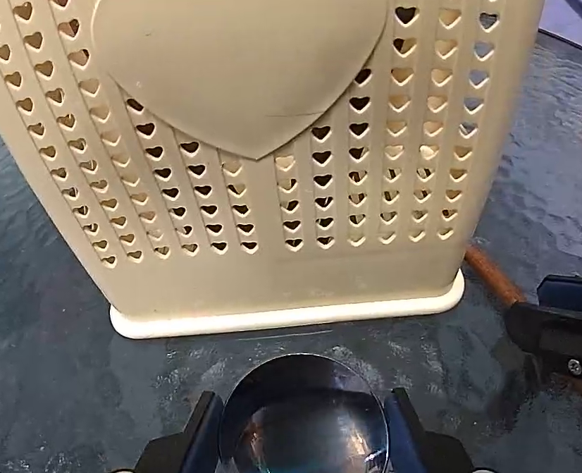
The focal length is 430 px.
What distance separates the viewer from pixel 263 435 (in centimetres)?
10.1

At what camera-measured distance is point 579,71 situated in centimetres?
32.2

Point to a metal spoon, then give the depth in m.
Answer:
[304, 447], 0.098 m

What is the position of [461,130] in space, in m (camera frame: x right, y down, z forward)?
(0.041, -0.027, 0.097)

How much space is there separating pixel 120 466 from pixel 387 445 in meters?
0.083

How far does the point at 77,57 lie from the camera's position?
0.077 meters

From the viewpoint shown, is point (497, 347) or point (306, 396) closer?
point (306, 396)

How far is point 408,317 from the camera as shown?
147 millimetres

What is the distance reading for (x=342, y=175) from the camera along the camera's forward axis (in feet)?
0.347

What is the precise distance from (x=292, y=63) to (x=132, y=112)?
0.118 feet

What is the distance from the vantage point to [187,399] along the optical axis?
0.433 feet

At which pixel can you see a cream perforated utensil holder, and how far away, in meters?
[236, 95], 0.087 meters

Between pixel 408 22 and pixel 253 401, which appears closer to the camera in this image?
pixel 408 22

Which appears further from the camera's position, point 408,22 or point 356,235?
point 356,235

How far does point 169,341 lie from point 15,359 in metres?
0.072

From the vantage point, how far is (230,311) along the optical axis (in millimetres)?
145

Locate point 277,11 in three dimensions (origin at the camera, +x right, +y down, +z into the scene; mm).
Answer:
(-3, -42, 74)

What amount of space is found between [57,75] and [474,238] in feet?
0.532

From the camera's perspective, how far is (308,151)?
99 mm
